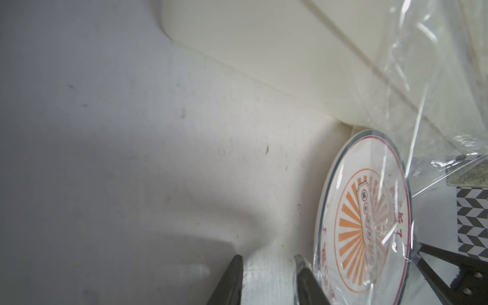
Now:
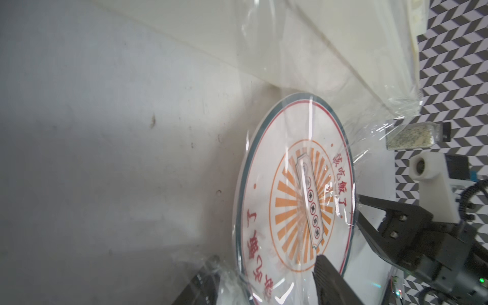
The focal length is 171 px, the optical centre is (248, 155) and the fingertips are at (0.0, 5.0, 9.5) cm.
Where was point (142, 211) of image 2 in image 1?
[255, 211]
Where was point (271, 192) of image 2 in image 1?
[337, 212]
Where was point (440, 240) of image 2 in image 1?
out of view
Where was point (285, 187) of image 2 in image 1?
[348, 209]
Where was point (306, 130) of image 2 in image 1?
[368, 161]
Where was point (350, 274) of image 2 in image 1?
out of view
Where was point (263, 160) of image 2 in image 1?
[335, 185]
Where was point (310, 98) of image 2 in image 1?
[379, 135]
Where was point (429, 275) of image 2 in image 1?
out of view
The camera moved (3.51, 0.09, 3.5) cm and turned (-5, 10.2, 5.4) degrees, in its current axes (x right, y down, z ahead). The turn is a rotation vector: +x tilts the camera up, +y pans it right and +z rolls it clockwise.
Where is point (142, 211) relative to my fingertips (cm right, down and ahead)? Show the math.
Match in image 1: (255, 211)
Lens distortion: small
Without the rotation = (255, 211) rotated by (5, -10.2, -5.4) degrees = (229, 196)
Parallax in x = 229 − 142 = 87 px
Pixels from centre = 229 − 248 = -19 px
Depth = (focal length × move right − pixels from centre × move ahead) ÷ parallax = (171 × 3.51 − (-19) × 3.5) ÷ 87 = (600.21 − (-66.5)) ÷ 87 = 666.71 ÷ 87 = 7.7 cm
Right of the camera ≈ -4.8 cm
Down from the camera ≈ 2.3 cm
From the fingertips = (right, down, depth) − fingertips = (-4.8, 2.3, 7.7) − (0.0, 5.0, 9.5) = (-4.8, -2.7, -1.8) cm
Would the fingertips close on that exact spot? no
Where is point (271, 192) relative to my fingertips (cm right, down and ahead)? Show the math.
Match in image 1: (337, 212)
Lens distortion: small
Without the rotation = (337, 212) rotated by (5, -10.2, -5.4) degrees = (304, 186)
Parallax in x = 304 − 271 = 33 px
Pixels from centre = 304 − 248 = 56 px
Depth = (focal length × move right − pixels from centre × move ahead) ÷ parallax = (171 × 3.51 − 56 × 3.5) ÷ 33 = (600.21 − 196) ÷ 33 = 404.21 ÷ 33 = 12.2 cm
Right of the camera ≈ 1.6 cm
Down from the camera ≈ 2.4 cm
From the fingertips = (right, down, depth) − fingertips = (1.6, 2.4, 12.2) − (0.0, 5.0, 9.5) = (1.6, -2.6, 2.7) cm
Would the fingertips close on that exact spot? no
